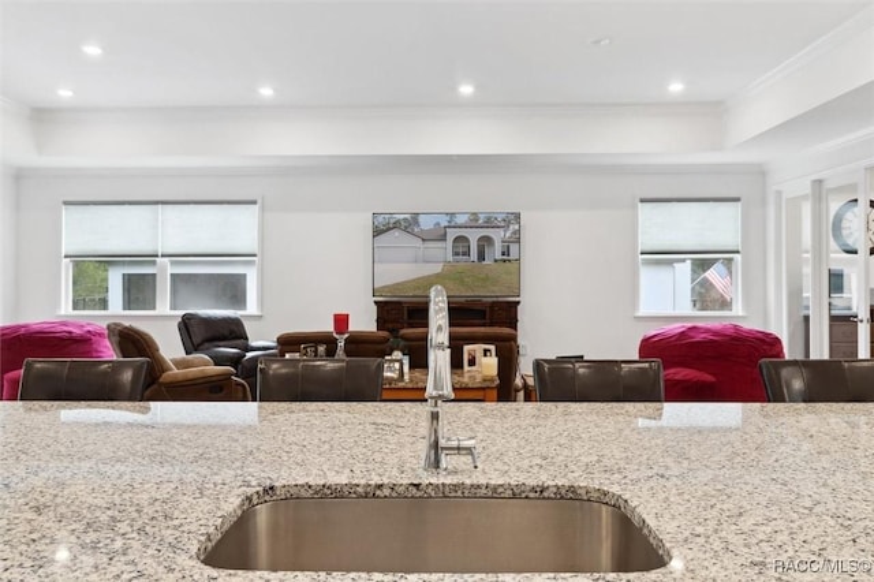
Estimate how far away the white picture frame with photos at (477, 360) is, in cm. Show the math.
Endpoints: (462, 360), (497, 360)
Physical size: about 21.7 cm
Size in the image = 497 - 462 = 35 px
Focal length: about 600 px
Depth = focal length * physical size / size in the image = 600 * 21.7 / 35 = 372.0 cm
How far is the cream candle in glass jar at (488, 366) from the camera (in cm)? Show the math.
Endpoints: (489, 351), (489, 378)
Physical size: about 17.0 cm
Size in the image = 378 - 351 = 27 px
Depth = focal length * physical size / size in the image = 600 * 17.0 / 27 = 377.8 cm
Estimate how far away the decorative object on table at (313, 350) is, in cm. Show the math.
Endpoints: (299, 350), (327, 350)
Physical size: about 18.3 cm
Size in the image = 327 - 299 = 28 px
Depth = focal length * physical size / size in the image = 600 * 18.3 / 28 = 392.1 cm
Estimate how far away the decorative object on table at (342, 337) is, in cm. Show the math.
Endpoints: (341, 312), (341, 358)
Physical size: about 29.1 cm
Size in the image = 358 - 312 = 46 px
Depth = focal length * physical size / size in the image = 600 * 29.1 / 46 = 379.6 cm
